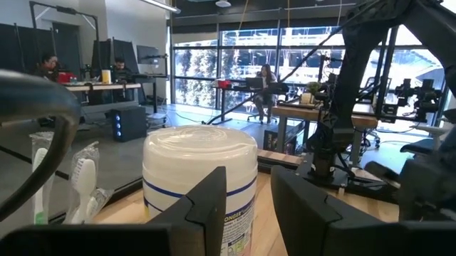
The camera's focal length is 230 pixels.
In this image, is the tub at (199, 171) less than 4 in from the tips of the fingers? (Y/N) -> Y
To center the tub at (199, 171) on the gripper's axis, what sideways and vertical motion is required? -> 1.3 in to the left, 1.3 in down
